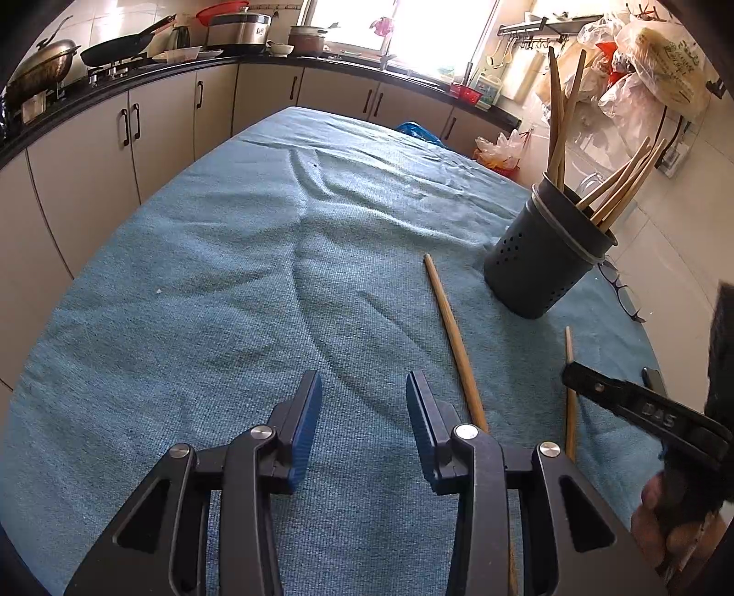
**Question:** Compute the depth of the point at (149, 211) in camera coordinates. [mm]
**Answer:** 165 mm

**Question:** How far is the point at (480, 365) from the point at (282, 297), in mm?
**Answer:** 128 mm

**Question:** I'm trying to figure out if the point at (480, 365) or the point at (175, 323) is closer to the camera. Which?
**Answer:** the point at (175, 323)

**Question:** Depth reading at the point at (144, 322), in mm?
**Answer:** 117 mm

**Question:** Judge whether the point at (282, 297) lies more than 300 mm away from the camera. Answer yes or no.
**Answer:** no

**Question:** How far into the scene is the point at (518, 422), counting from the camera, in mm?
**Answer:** 147 mm

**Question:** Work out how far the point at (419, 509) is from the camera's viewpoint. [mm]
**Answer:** 103 mm

